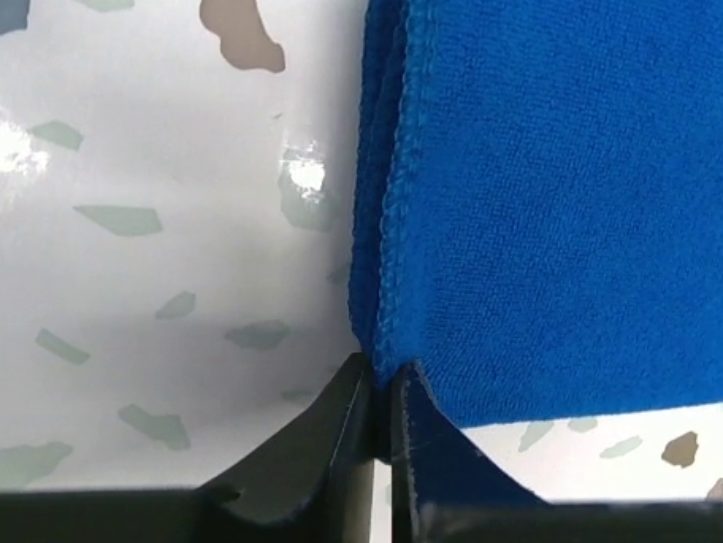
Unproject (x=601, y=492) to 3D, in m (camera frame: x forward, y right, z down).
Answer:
(0.207, 0.083, 0.077)

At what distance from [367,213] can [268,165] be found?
0.022 m

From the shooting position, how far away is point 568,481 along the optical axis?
198 millimetres

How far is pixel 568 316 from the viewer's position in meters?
0.158

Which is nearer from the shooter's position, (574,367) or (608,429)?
(574,367)

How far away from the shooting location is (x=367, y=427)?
0.325 feet

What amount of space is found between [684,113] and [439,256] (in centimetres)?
6.9

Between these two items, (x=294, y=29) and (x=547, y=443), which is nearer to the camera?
(x=294, y=29)

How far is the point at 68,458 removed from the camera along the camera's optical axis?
0.464ft

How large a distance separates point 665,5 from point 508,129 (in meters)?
0.044

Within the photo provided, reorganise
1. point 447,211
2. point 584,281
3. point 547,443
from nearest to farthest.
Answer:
point 447,211 → point 584,281 → point 547,443

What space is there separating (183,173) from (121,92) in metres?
0.018

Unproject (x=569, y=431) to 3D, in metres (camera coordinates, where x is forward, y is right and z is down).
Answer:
(0.188, 0.065, 0.050)

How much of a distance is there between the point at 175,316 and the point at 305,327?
0.094 ft

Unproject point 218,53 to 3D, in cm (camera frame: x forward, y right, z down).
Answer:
(11.6, -2.6, -4.0)

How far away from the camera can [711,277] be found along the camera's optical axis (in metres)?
0.168

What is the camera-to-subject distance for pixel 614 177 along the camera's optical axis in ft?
0.469

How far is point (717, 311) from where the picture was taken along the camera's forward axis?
175 millimetres

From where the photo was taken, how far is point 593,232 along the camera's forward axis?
14.8 cm

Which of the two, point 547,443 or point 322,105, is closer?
point 322,105

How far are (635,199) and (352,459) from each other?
0.102 m

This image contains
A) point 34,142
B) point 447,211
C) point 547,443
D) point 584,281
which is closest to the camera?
point 34,142

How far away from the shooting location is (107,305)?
13.0 centimetres
